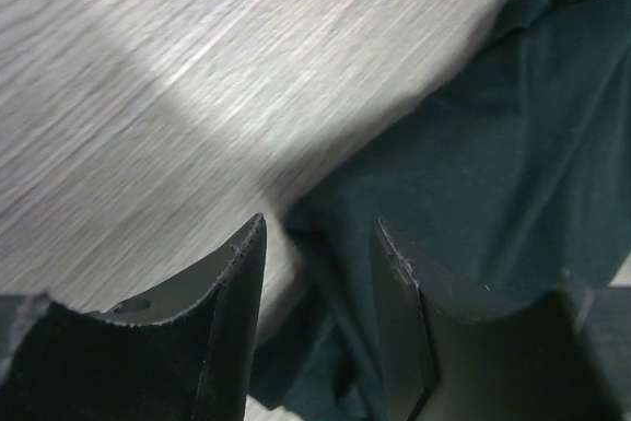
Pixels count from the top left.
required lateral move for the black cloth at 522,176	right
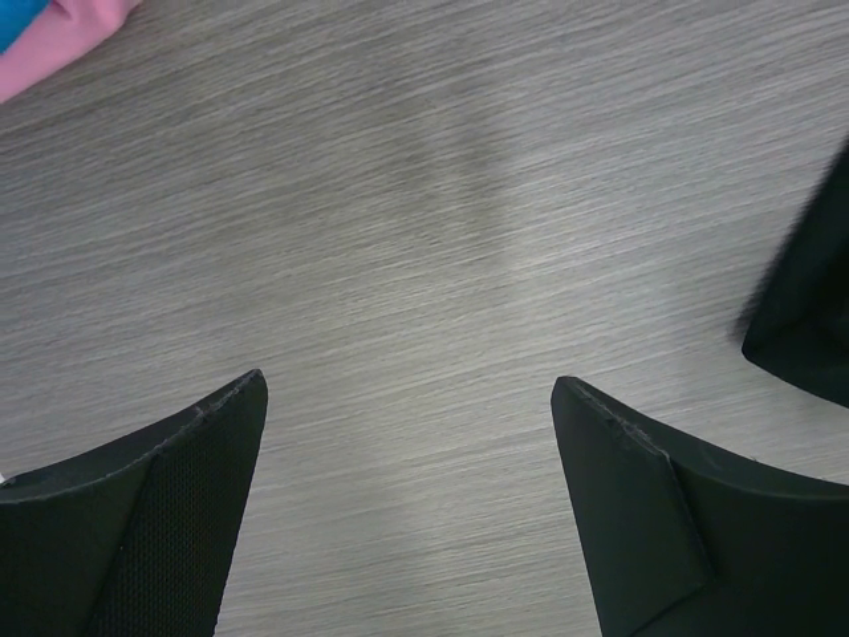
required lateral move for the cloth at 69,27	left
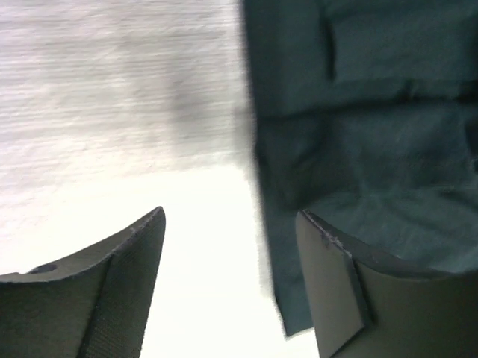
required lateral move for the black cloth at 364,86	right
